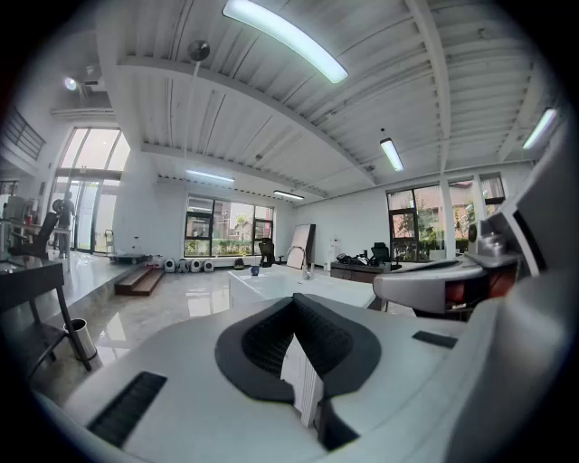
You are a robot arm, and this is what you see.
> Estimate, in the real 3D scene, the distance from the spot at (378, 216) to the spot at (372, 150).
1.99m
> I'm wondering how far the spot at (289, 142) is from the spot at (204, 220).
3.58m
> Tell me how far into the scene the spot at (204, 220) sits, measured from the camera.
4.04m
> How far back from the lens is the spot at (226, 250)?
4.48m
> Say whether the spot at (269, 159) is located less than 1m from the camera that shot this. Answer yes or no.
no
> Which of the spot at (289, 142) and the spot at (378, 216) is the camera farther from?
the spot at (378, 216)
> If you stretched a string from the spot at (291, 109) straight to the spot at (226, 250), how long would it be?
4.43m
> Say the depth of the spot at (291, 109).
1.44m
